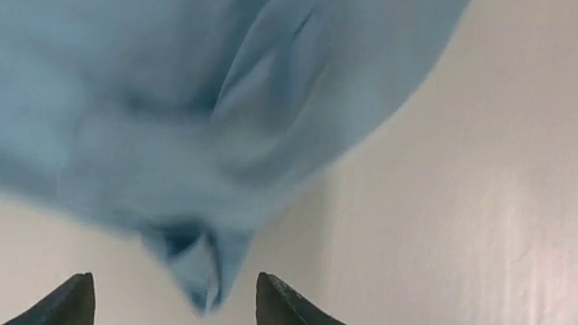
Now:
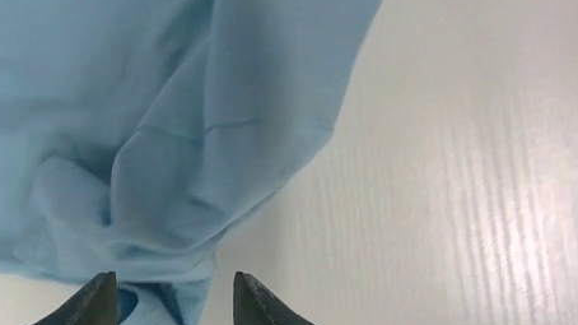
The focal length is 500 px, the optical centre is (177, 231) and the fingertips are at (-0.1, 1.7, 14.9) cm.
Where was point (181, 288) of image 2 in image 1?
[221, 245]
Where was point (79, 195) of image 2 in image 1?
[125, 141]
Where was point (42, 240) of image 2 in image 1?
[83, 183]
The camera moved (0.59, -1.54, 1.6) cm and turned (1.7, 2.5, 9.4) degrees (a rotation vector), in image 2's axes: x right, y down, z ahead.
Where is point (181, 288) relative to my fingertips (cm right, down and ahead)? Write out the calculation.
Same point in image 1: (221, 245)
Lens distortion: small
Corrected for the turn = (221, 245) rotated by (-1.7, -2.5, -9.4) degrees = (202, 254)
Shift in y = 254 - 288 = -34 px
Pixels from centre = 254 - 231 = 23 px
Depth = (focal length * move down - pixels from centre * move ahead) / shift = (500 * (-1.54) - 23 * 1.6) / (-34) = (-770 - 36.8) / (-34) = -806.8 / (-34) = 23.7 cm
Right of the camera = (x - centre x) * depth / focal length = (181 - 177) * 23.7 / 500 = 0.2 cm
Down from the camera = (y - centre y) * depth / focal length = (288 - 231) * 23.7 / 500 = 2.7 cm
Offset = (right, down, depth) - fingertips = (0.2, 2.7, 23.7) - (-0.1, 1.7, 14.9) = (0.3, 1.0, 8.8) cm
Would the fingertips close on that exact spot? no
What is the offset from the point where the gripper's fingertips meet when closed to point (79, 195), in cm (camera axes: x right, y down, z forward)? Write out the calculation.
Same point in image 1: (125, 141)
Lens distortion: small
Corrected for the turn = (125, 141) rotated by (-1.7, -2.5, -9.4) degrees = (90, 167)
Shift in y = 167 - 195 = -28 px
Pixels from centre = 167 - 231 = -64 px
Depth = (focal length * move down - pixels from centre * move ahead) / shift = (500 * (-1.54) - (-64) * 1.6) / (-28) = (-770 - (-102.4)) / (-28) = -667.6 / (-28) = 23.8 cm
Right of the camera = (x - centre x) * depth / focal length = (79 - 177) * 23.8 / 500 = -4.7 cm
Down from the camera = (y - centre y) * depth / focal length = (195 - 231) * 23.8 / 500 = -1.7 cm
Offset = (right, down, depth) - fingertips = (-4.7, -1.7, 23.8) - (-0.1, 1.7, 14.9) = (-4.6, -3.4, 8.9) cm
Would the fingertips close on that exact spot? no
